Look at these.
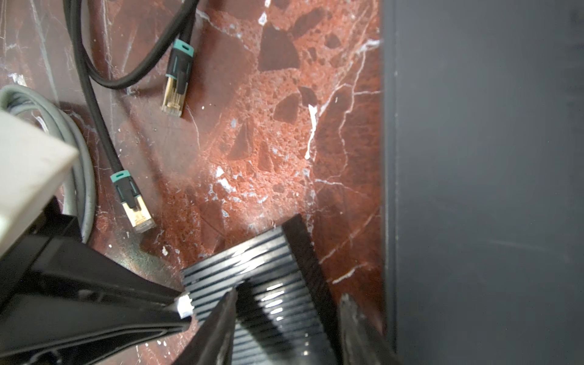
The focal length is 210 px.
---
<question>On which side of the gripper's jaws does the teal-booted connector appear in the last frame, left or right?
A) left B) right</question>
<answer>A</answer>
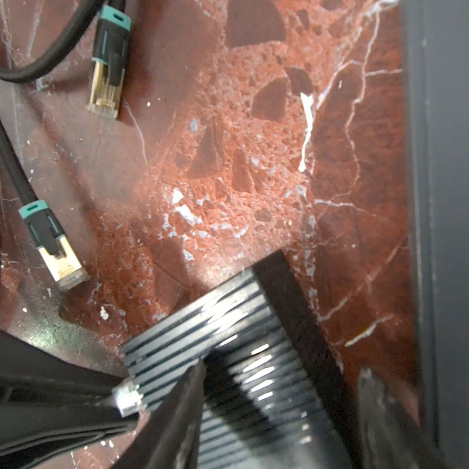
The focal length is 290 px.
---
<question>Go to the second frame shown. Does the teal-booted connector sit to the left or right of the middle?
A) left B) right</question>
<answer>A</answer>
